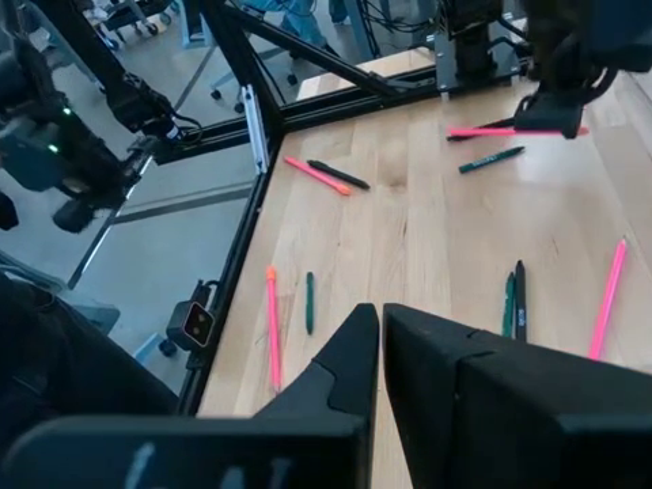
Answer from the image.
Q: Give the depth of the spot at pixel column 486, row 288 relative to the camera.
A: Roughly 45.9 cm.
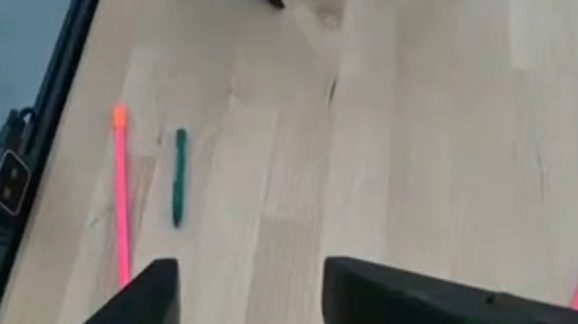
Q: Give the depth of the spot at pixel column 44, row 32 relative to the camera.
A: Roughly 171.0 cm.
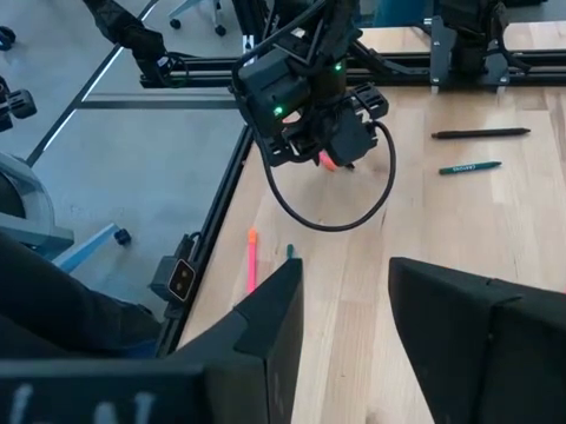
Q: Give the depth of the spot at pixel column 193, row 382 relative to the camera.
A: Roughly 3.4 cm.
